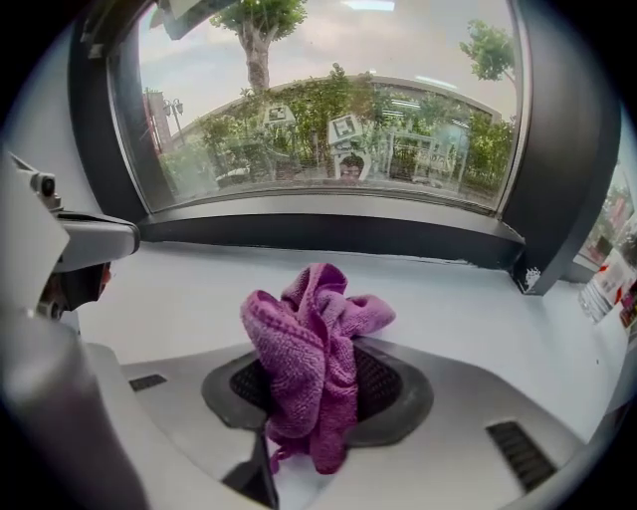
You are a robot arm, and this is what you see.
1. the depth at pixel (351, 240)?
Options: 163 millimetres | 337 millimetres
163 millimetres
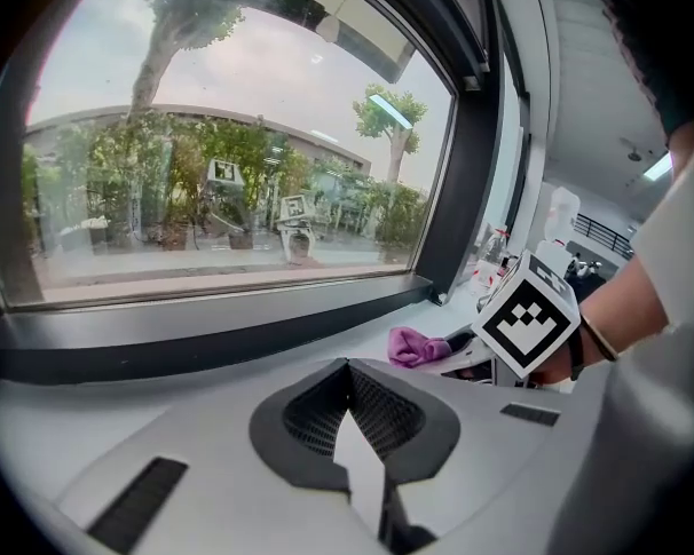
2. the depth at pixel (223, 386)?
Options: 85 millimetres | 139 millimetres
139 millimetres
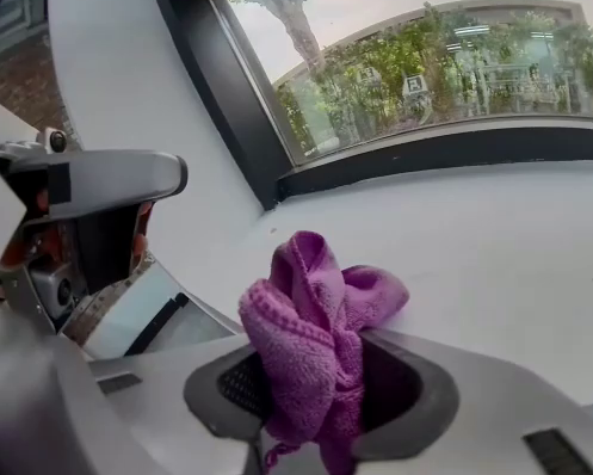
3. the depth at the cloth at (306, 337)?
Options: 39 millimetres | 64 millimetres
64 millimetres
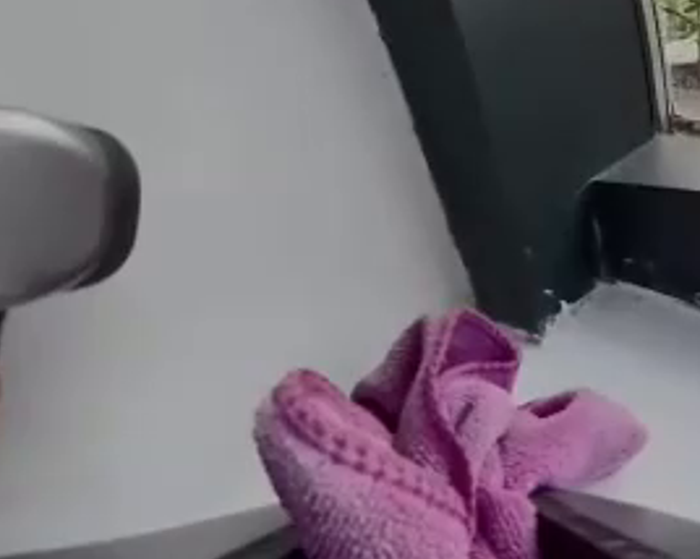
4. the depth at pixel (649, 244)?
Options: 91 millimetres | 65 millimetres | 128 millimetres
128 millimetres
